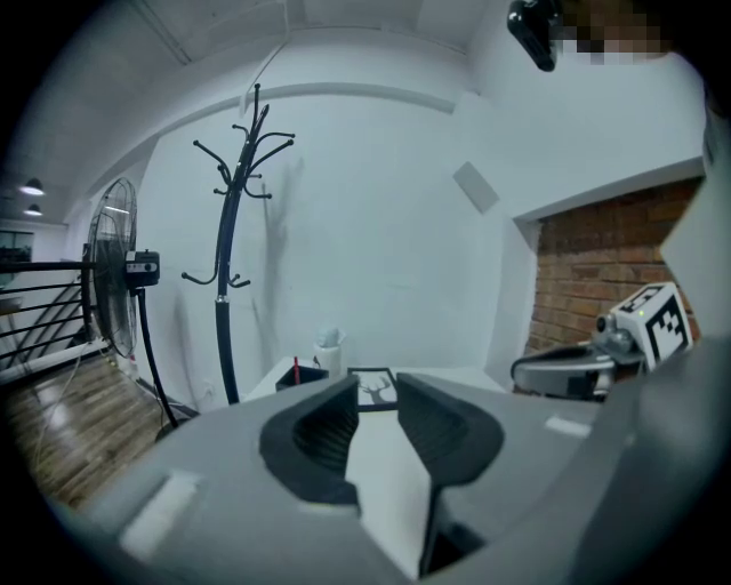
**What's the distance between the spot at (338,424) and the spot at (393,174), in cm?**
87.8 centimeters

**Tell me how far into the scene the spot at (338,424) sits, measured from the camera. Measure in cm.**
8.1 centimeters

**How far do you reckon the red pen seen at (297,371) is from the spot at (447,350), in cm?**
67.0 centimeters

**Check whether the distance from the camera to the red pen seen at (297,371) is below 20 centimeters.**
No

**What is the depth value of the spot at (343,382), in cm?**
9.9 centimeters

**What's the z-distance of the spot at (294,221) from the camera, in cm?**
69.1 centimeters

